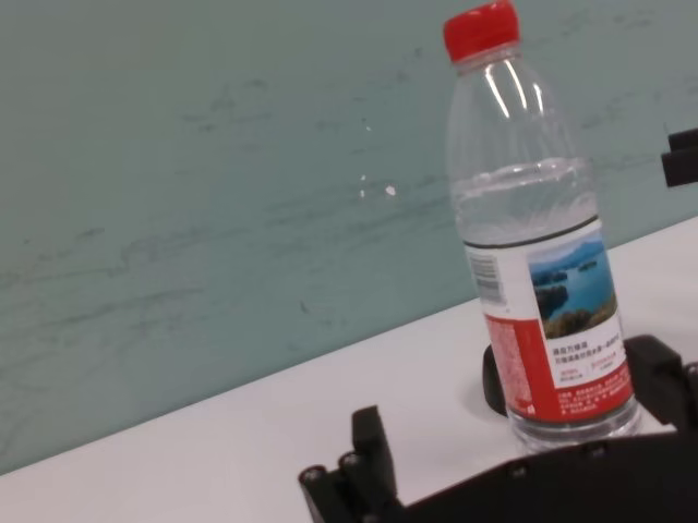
Do you have the bottle in sight?
yes

Report the depth difference of pixel (x=640, y=278) with respect to pixel (x=534, y=246). Use centimeters.
Looks like 28.0 cm.

